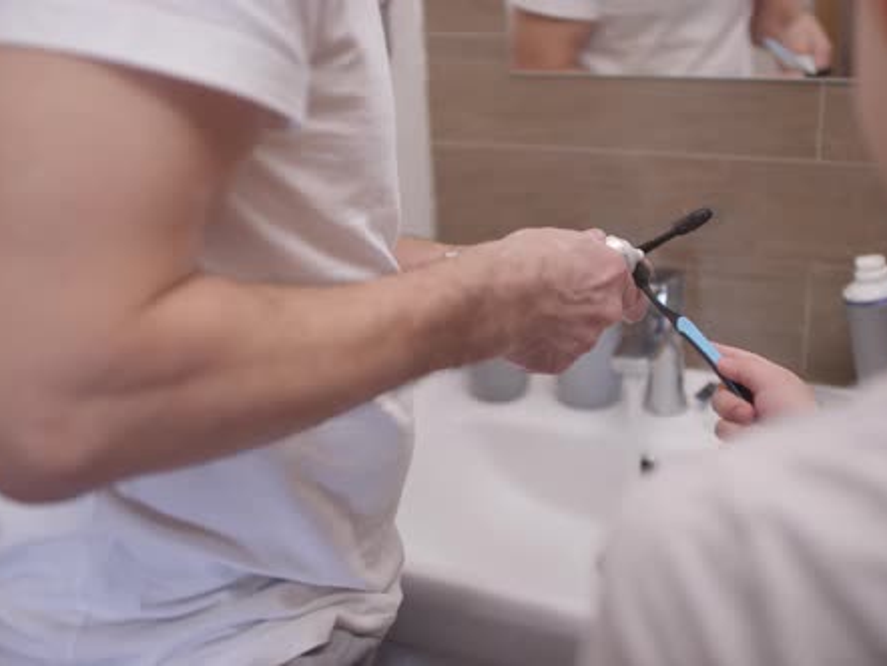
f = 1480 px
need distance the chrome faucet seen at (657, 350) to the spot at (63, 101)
It's about 87.8 cm.
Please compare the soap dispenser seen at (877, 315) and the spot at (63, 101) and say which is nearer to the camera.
Pretty sure it's the spot at (63, 101).
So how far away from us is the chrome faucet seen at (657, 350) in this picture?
About 148.3 cm.
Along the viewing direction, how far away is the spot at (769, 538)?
61.7 cm from the camera.
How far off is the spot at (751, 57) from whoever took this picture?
Estimated at 139.0 cm.
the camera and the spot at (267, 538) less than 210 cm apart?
Yes
